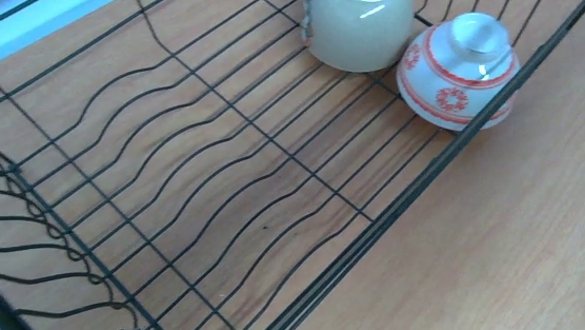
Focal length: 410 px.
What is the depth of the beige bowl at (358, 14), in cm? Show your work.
Physical span ≈ 10.3 cm
Opposite edges: (304, 16), (414, 16)
Apparent span = 414 - 304 = 110 px
Depth = focal length * physical span / apparent span = 410 * 10.3 / 110 = 38.4 cm
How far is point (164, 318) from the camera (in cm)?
31.8
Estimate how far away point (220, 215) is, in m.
0.355
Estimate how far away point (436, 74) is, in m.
0.349
